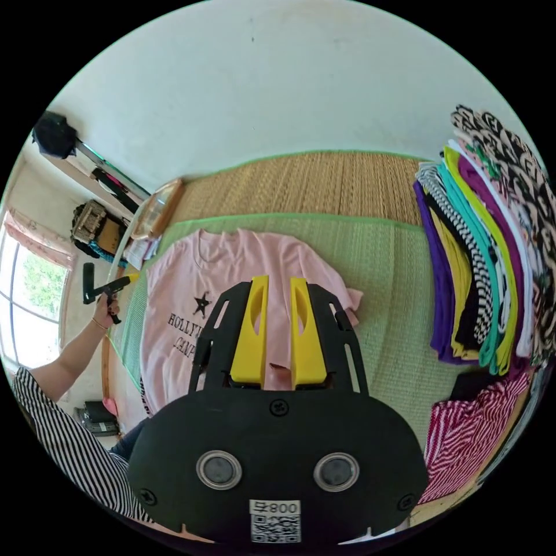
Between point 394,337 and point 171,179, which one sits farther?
point 171,179

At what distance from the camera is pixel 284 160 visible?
0.507m

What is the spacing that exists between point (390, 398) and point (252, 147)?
87.9cm

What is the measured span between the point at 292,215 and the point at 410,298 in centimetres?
35.6

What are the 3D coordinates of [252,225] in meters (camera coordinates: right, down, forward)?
(-0.084, -0.176, 0.473)

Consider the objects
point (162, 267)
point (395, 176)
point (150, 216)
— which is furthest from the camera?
point (150, 216)

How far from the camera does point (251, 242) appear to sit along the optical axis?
444 mm

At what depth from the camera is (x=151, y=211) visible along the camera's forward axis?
79.0cm

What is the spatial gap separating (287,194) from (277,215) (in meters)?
0.082

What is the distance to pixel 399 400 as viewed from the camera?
21.7cm

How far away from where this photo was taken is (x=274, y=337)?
13.98 inches

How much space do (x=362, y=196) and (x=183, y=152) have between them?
80.7 cm

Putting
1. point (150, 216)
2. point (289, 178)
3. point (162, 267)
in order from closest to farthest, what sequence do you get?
point (289, 178) < point (162, 267) < point (150, 216)

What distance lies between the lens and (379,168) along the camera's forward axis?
36.4cm

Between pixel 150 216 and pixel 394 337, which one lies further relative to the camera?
pixel 150 216

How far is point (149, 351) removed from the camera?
1.742 feet

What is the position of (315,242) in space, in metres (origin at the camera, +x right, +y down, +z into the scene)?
(0.086, -0.098, 0.382)

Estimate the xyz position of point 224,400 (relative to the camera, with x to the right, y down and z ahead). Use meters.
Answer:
(-0.019, 0.041, 0.045)

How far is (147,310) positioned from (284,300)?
0.666m

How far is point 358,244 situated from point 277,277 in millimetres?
205

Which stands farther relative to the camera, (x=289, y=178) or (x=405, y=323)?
(x=289, y=178)

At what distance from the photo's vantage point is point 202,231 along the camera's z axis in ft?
1.832

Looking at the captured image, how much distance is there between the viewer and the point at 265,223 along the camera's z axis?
1.496 ft
